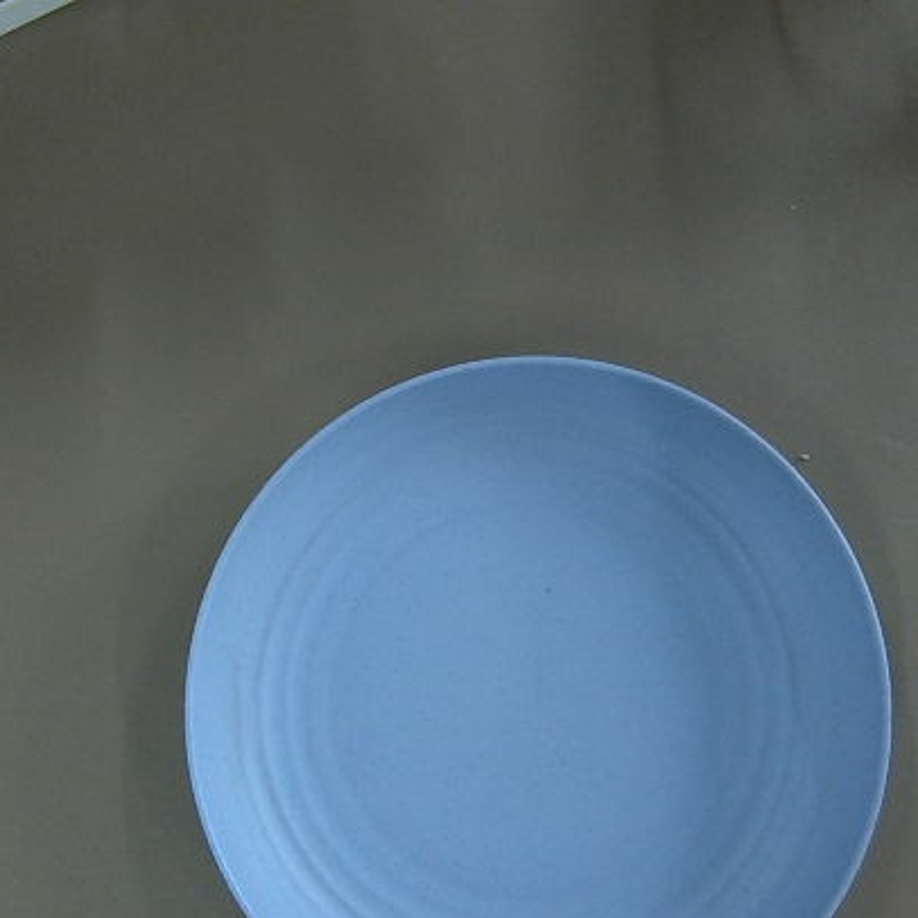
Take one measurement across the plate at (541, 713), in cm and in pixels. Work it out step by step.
Real span ≈ 22.9 cm
Edges: (186, 715), (889, 715)
Span in the image = 889 - 186 = 703 px
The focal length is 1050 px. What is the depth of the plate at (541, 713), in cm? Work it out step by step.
Depth = focal length × real span / span in the image = 1050 × 22.9 / 703 = 34.2 cm
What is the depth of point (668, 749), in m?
0.360
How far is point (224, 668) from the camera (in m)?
0.345
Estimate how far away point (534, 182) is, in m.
0.375
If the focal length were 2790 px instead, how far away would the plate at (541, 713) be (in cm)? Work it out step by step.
Depth = focal length × real span / span in the image = 2790 × 22.9 / 703 = 90.9 cm
